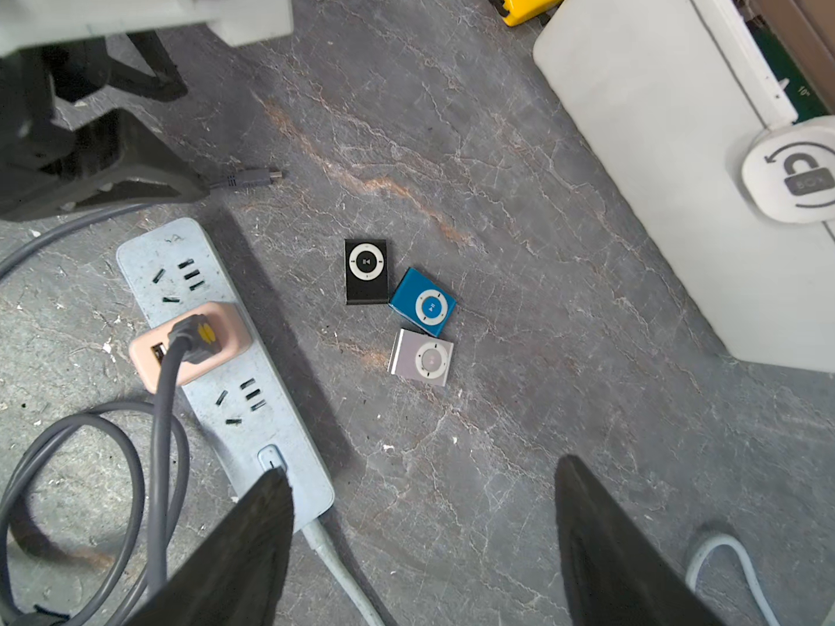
(1) If we cropped this photo down to only its right half, would the power strip at (168, 259) still be in it?
Solution: no
(2) In photo terms, if a rope tied to the pink charger at (221, 338) is pulled leftwards, does the pink charger at (221, 338) move away from the centre or toward the centre?
Solution: away from the centre
(3) If the pink charger at (221, 338) were slid straight up to the top edge of the photo, would it still be in the right half?
Solution: no
